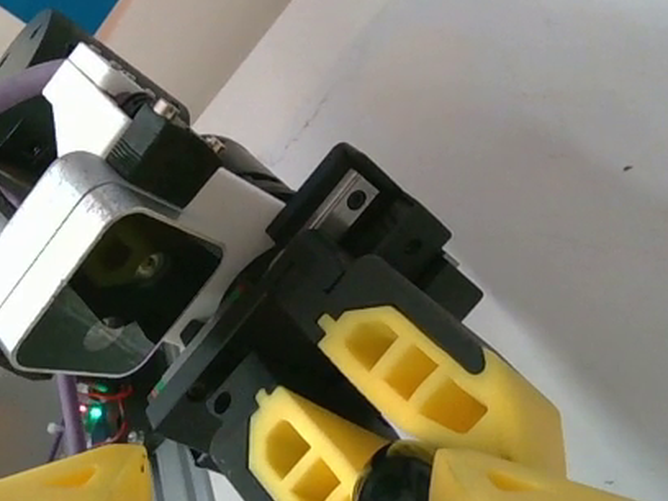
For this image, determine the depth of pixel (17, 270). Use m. Close to 0.124 metres.
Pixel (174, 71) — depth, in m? Maybe 0.719 metres.
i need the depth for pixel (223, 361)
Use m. Pixel (223, 361) sits about 0.169 metres away.
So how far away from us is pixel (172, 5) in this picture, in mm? Somewhere near 683 millimetres.
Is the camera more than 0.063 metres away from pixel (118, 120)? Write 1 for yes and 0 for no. 1
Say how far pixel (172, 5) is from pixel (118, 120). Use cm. Around 61.5 centimetres, point to point.
